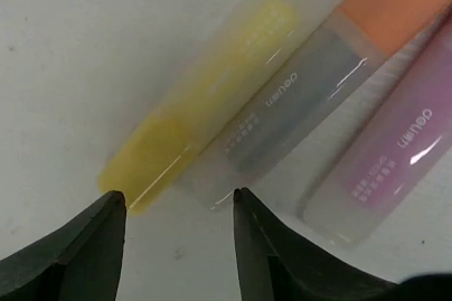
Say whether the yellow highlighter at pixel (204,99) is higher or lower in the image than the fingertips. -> Higher.
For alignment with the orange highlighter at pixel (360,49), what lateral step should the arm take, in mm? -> 54mm right.
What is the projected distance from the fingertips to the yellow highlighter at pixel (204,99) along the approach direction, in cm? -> About 2.9cm.
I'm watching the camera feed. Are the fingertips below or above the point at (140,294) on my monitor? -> Above.
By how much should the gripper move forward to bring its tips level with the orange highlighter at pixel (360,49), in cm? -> About 2.3cm.
